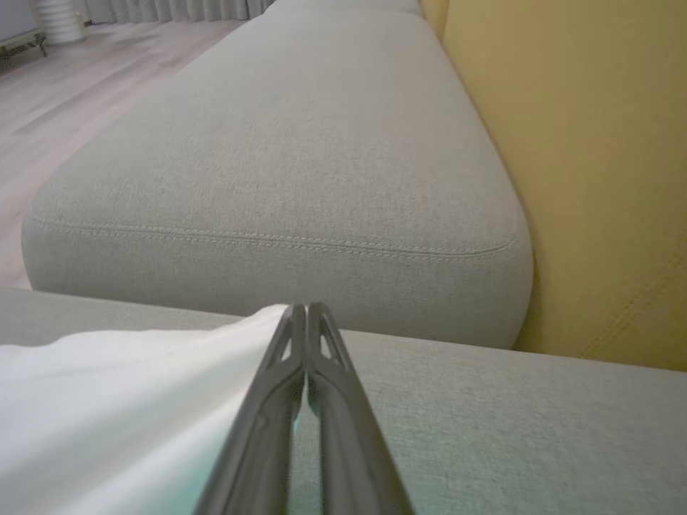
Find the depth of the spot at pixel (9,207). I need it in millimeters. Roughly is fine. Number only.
913
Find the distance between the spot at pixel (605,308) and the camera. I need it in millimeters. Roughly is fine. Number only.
305
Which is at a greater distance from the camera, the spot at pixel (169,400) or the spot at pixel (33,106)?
spot at pixel (33,106)
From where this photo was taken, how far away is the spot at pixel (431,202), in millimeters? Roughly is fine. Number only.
345
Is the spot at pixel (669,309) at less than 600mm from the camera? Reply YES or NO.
YES
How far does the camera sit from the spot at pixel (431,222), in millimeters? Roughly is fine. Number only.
332
